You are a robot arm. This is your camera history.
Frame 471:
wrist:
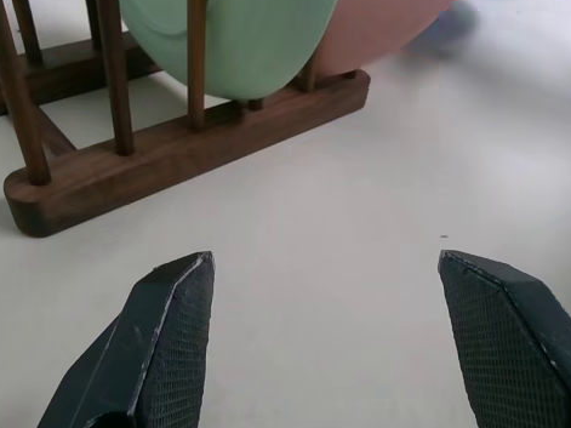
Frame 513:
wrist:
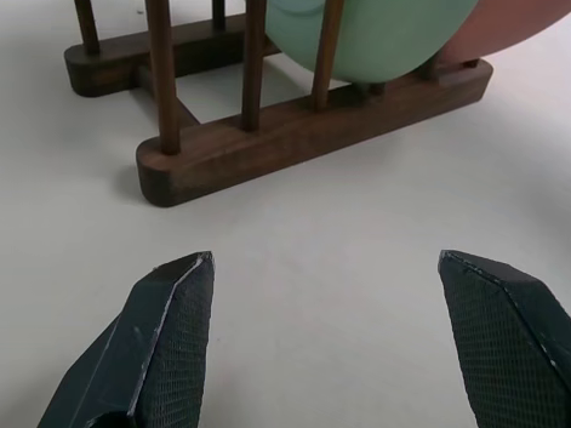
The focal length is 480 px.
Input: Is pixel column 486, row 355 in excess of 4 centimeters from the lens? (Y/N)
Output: Y.
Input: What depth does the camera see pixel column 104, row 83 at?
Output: 25.9 centimeters.
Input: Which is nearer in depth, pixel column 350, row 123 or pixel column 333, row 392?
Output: Pixel column 333, row 392.
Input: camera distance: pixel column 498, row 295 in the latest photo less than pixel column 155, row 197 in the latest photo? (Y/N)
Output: Y.
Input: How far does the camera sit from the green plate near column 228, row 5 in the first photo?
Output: 19.6 centimeters.
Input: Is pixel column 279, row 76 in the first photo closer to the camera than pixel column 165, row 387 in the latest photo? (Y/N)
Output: N.
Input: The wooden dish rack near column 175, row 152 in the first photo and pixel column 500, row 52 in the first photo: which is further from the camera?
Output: Pixel column 500, row 52 in the first photo.
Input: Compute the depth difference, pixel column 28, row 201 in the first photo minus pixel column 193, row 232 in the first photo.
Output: -3.1 centimeters.
